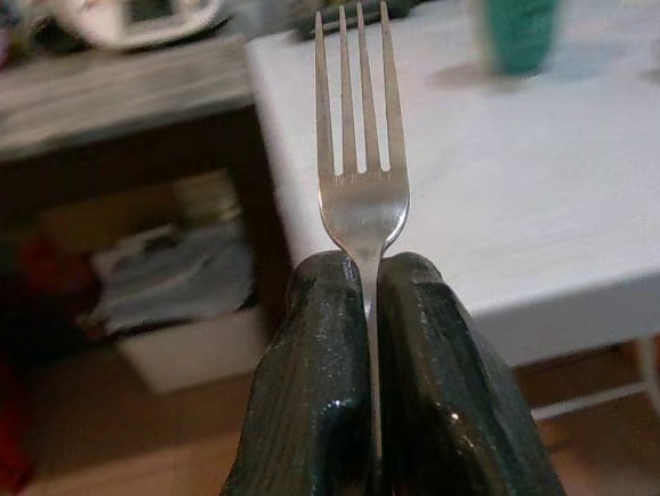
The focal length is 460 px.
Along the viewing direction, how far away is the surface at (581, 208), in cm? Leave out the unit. 23.1
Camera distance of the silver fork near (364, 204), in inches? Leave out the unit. 4.4
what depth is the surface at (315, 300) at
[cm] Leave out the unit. 7.4
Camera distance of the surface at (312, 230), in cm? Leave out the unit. 25.5
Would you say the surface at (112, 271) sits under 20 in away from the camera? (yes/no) No
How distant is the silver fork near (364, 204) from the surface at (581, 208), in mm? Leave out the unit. 166
